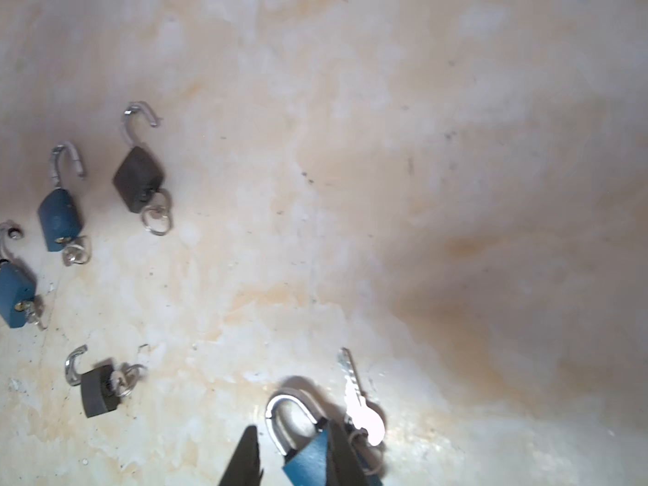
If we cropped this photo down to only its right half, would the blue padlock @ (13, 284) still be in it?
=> No
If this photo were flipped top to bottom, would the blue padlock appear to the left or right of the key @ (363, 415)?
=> Left
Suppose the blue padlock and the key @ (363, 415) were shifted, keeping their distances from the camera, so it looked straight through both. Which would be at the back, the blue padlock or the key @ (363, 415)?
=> The blue padlock
